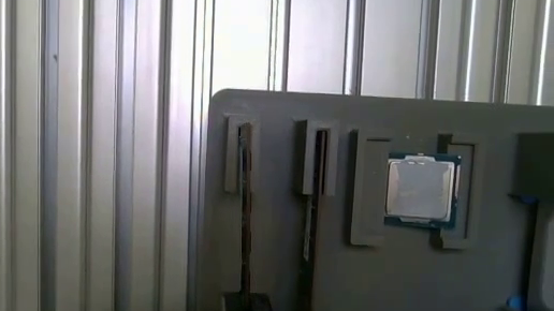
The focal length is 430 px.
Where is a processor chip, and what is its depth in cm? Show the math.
Pixel: (422, 180)
Endpoints: (420, 226), (424, 154)
Span in the image = √((424 - 420)² + (226 - 154)²) = 72 px
Real span ≈ 3.6 cm
Distance from the camera = focal length · real span / span in the image = 430 · 3.6 / 72 = 21.5 cm
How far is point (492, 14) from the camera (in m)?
0.219
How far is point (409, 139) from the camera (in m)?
0.215
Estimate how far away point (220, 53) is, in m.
0.217
